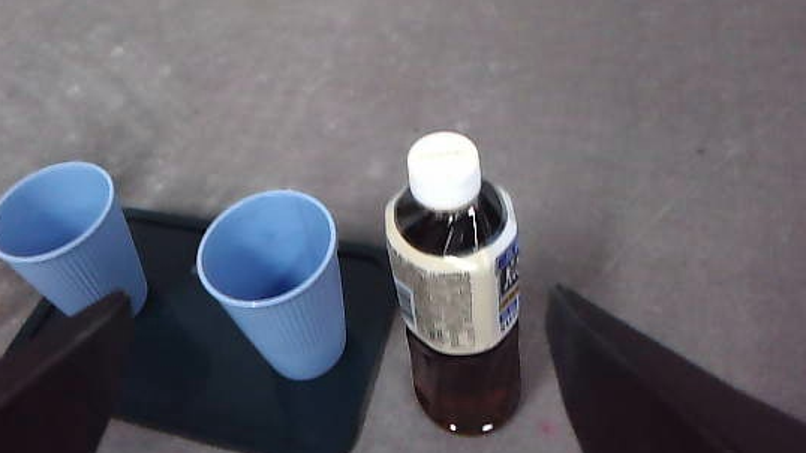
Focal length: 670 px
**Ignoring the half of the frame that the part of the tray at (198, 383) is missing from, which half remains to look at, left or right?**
left

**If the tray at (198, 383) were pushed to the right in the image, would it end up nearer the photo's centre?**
yes

